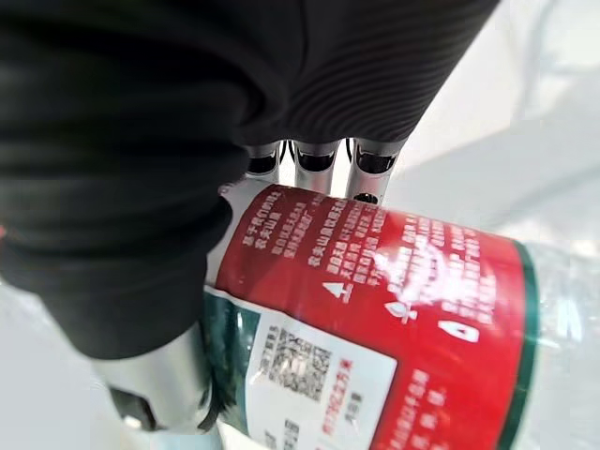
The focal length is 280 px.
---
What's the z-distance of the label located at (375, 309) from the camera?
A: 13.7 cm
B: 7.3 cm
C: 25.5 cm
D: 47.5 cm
B

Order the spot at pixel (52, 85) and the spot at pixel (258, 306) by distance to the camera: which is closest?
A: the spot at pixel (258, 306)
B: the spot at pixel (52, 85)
B

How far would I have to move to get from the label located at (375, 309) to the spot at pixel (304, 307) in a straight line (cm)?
1.9 cm.

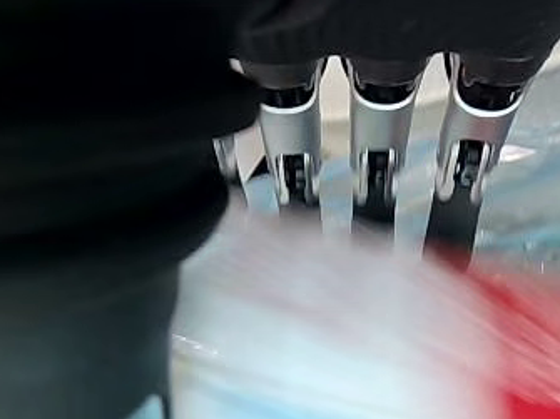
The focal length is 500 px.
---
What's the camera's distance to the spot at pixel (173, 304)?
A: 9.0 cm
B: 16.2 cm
A

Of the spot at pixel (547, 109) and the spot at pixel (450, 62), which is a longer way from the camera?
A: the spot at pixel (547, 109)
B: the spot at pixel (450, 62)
A

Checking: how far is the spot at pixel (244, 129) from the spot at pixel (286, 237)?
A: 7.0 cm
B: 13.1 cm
A

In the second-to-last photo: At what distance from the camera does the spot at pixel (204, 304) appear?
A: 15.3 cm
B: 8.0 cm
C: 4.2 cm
B

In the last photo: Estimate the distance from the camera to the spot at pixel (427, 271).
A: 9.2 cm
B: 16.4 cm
B

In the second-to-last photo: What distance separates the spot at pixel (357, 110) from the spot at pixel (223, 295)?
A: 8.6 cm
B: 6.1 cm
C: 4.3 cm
B

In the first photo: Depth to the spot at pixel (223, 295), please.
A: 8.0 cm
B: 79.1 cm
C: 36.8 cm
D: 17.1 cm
A

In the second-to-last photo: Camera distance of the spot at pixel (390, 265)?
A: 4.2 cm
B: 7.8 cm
B

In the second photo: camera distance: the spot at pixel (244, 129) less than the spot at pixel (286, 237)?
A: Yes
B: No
A

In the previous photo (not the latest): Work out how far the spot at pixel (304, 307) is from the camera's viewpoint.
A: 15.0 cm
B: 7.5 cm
B

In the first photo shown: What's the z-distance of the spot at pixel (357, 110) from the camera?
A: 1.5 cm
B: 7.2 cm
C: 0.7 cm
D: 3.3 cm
B

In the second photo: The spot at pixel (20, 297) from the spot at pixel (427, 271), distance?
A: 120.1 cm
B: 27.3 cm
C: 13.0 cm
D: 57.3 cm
C

